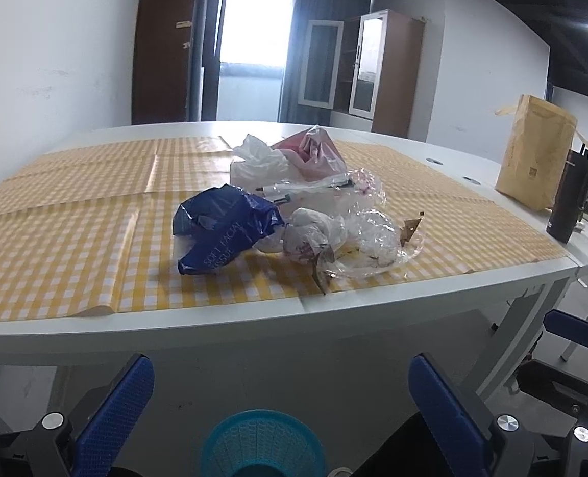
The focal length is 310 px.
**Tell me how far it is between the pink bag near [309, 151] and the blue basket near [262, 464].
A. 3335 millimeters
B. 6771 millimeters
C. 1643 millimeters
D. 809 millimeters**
D

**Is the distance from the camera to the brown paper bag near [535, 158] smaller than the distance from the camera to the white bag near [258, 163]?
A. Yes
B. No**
B

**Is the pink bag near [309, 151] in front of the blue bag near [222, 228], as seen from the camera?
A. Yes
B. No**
B

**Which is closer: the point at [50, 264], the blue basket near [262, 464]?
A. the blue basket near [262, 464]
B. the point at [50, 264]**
B

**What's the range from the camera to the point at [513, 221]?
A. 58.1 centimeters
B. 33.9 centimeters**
A

